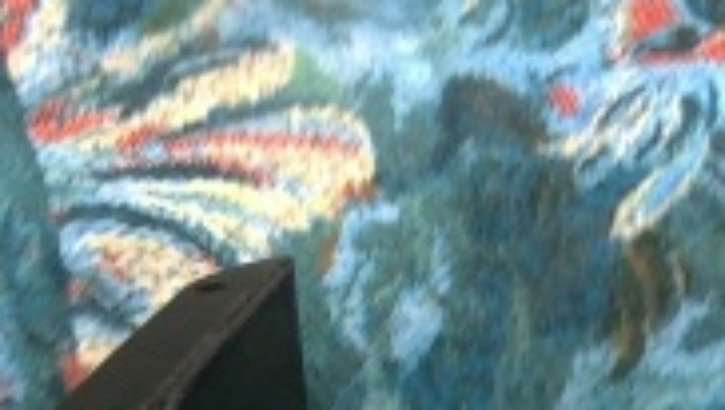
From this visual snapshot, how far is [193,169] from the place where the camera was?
4.88 inches

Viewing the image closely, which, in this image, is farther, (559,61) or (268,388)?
(559,61)

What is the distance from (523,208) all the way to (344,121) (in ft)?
0.10

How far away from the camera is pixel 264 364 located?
0.08 m

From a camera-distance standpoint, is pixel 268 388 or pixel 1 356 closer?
pixel 268 388

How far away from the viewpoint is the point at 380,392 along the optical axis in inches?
4.39

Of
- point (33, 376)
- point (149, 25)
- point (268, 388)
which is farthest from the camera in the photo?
point (149, 25)

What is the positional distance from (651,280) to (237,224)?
57 millimetres

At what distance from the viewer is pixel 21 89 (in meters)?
0.13

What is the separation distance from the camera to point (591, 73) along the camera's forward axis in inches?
5.36

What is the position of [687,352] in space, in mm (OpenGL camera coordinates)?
(44, -20, -111)

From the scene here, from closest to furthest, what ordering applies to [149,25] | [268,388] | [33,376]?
[268,388] → [33,376] → [149,25]

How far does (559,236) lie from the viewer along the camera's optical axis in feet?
0.40

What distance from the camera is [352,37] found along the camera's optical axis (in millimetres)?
138

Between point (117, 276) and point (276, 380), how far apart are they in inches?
1.52

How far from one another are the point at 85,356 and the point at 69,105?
36 mm

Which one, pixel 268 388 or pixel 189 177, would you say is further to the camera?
pixel 189 177

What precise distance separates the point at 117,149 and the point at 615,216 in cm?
6.9

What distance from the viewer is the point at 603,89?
0.13 meters

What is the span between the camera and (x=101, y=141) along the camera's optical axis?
0.12m

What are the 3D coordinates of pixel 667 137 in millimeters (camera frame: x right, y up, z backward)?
(47, 11, -128)

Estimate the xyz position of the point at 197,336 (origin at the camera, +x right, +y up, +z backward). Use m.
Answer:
(-0.014, -0.011, -0.077)
